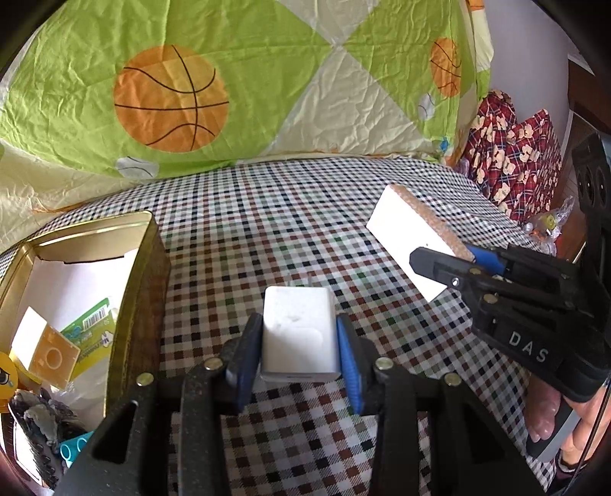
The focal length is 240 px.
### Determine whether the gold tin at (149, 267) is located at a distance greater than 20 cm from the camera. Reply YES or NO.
NO

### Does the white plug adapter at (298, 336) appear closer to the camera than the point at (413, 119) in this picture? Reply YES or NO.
YES

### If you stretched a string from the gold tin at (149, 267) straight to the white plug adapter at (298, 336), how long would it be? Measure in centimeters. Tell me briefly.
I get 10.9 cm.

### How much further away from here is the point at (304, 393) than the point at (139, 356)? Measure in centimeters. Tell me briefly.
Estimated 2.5 cm.

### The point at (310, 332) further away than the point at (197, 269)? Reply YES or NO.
NO

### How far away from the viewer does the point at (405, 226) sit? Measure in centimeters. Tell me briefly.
About 14.1 cm from the camera.

